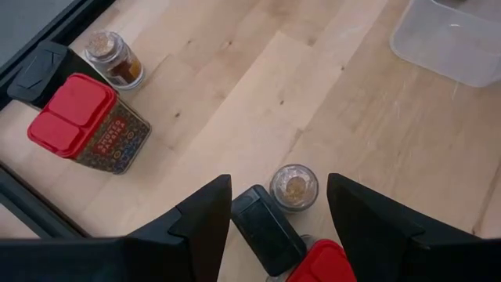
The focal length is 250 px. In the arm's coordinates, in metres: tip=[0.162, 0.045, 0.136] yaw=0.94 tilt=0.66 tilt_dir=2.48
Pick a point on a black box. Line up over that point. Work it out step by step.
Black box: pixel (266, 230)
Spot straight below the gripper: (265, 202)
Error right in the picture: about 0.000 m
Error up in the picture: about -0.019 m
Picture right, in the arm's axes = (cos(yaw), sin(yaw)) = (cos(0.94), sin(0.94)) = (0.590, 0.808)
Picture up, in the arm's axes = (-sin(yaw), cos(yaw)) = (-0.808, 0.590)
Move = error right * picture right + error up * picture up = 0.000 * (0.590, 0.808) + (-0.019) * (-0.808, 0.590) = (0.015, -0.011) m
Goal = tip + move = (0.162, 0.045) + (0.015, -0.011) = (0.177, 0.034) m
Length of the move = sqrt(0.015^2 + (-0.011)^2) = 0.019 m
Already lined up (within 0.02 m)? 0.019 < 0.02, so yes
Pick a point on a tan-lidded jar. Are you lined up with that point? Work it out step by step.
Tan-lidded jar: pixel (295, 186)
Spot straight below the gripper: (265, 202)
Error right in the picture: about 0.026 m
Error up in the picture: about 0.014 m
Picture right, in the arm's axes = (cos(yaw), sin(yaw)) = (cos(0.94), sin(0.94)) = (0.590, 0.808)
Picture up, in the arm's axes = (-sin(yaw), cos(yaw)) = (-0.808, 0.590)
Move = error right * picture right + error up * picture up = 0.026 * (0.590, 0.808) + 0.014 * (-0.808, 0.590) = (0.004, 0.029) m
Goal = tip + move = (0.162, 0.045) + (0.004, 0.029) = (0.166, 0.074) m
Length of the move = sqrt(0.004^2 + 0.029^2) = 0.029 m
Lined up (within 0.02 m)? 0.029 >= 0.02, so no
